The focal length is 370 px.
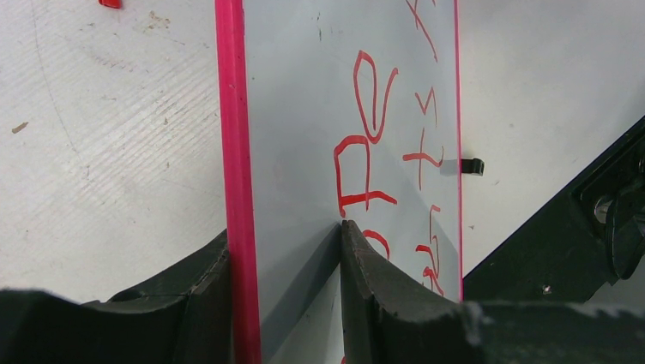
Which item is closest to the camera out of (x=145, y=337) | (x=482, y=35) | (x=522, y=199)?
(x=145, y=337)

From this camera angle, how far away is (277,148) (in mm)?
111

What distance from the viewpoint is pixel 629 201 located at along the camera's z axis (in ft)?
1.36

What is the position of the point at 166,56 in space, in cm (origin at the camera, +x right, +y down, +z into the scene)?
(-11.8, -9.6, 27.6)

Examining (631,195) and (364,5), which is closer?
(364,5)

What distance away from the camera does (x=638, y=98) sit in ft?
1.32

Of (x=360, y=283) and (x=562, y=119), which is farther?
(x=562, y=119)

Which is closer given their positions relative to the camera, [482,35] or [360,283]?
[360,283]

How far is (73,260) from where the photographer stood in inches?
10.85

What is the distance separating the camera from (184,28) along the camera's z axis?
0.28 m

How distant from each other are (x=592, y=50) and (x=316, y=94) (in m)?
0.38

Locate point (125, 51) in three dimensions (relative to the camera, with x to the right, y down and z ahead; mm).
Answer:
(-146, -97, 268)

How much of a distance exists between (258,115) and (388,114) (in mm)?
98

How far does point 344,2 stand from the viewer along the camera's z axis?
0.480 feet

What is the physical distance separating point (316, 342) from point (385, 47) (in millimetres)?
137

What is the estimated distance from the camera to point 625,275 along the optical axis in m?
0.41

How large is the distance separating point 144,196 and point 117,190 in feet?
0.07

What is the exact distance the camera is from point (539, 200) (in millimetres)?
386

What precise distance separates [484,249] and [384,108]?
25.7 centimetres

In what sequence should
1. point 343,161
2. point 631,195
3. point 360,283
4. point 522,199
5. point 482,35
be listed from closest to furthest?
point 360,283 < point 343,161 < point 482,35 < point 522,199 < point 631,195

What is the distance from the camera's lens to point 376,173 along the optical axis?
0.17 meters

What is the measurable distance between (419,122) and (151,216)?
213mm

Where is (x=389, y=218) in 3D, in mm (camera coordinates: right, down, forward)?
(34, 19, 192)
